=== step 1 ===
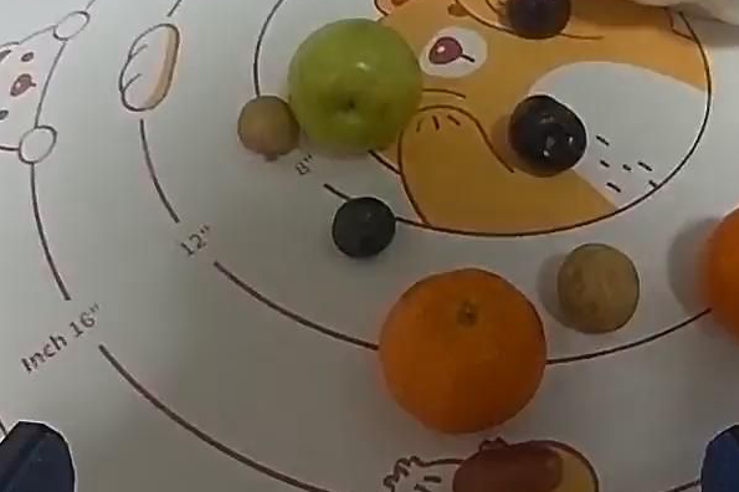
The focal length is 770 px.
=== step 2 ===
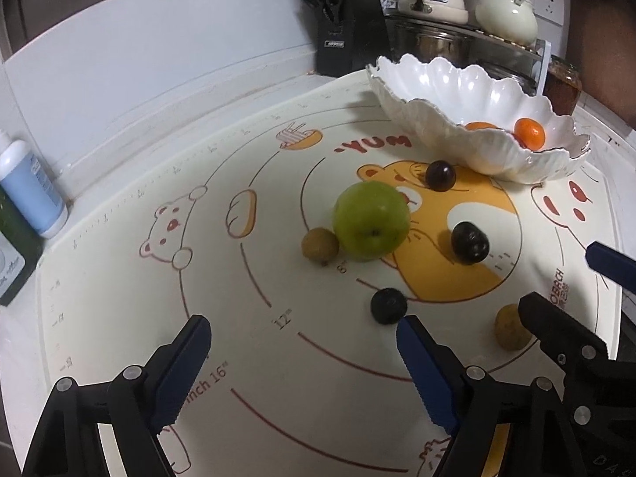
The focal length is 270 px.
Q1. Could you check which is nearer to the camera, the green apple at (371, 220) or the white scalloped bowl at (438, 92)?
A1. The green apple

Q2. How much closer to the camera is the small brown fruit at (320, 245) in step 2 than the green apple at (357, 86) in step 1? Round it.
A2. 10 centimeters

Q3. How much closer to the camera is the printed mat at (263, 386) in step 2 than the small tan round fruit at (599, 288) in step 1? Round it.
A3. 10 centimeters

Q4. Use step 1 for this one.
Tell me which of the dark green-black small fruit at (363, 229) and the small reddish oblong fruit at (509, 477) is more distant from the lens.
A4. The dark green-black small fruit

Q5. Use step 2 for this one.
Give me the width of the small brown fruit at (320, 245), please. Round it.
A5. 2 centimeters

